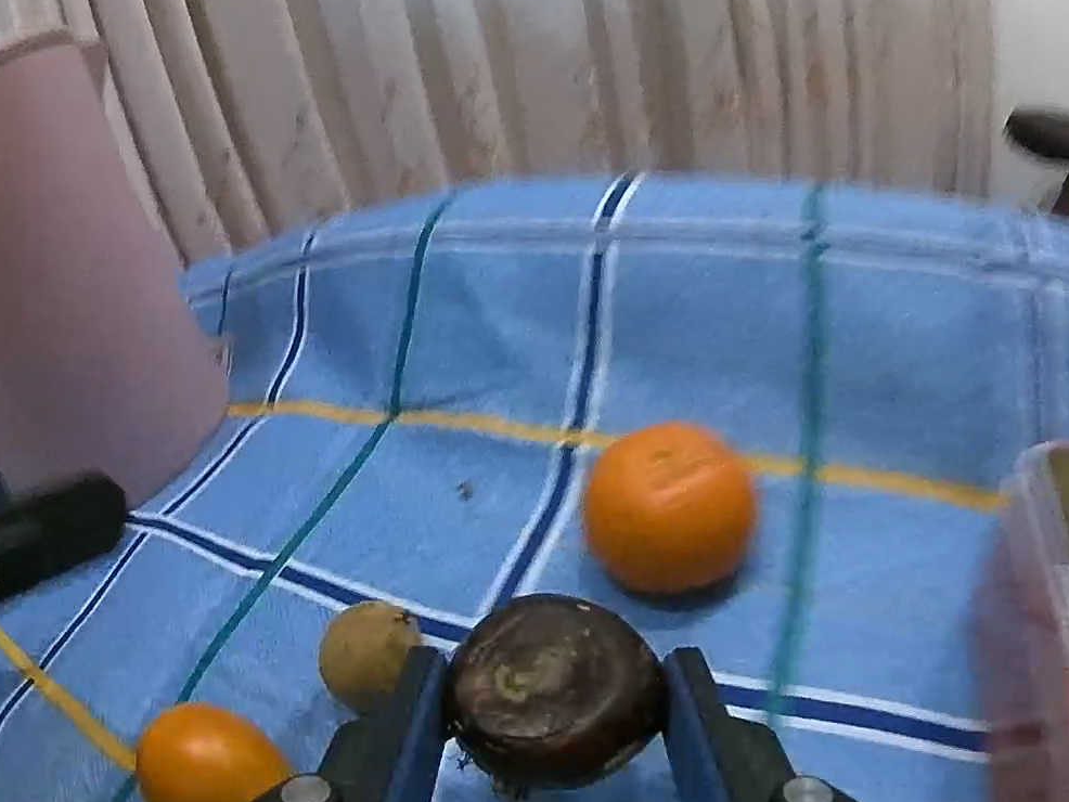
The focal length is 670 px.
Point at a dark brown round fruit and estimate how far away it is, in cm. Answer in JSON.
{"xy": [556, 694], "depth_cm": 10.8}
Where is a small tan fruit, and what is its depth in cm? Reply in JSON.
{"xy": [364, 654], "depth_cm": 15.4}
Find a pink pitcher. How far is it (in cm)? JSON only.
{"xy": [23, 258], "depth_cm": 18.7}
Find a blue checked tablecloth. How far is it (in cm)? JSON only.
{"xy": [652, 290], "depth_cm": 22.2}
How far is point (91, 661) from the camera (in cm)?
18.6
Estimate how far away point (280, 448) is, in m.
0.26
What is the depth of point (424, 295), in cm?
25.8
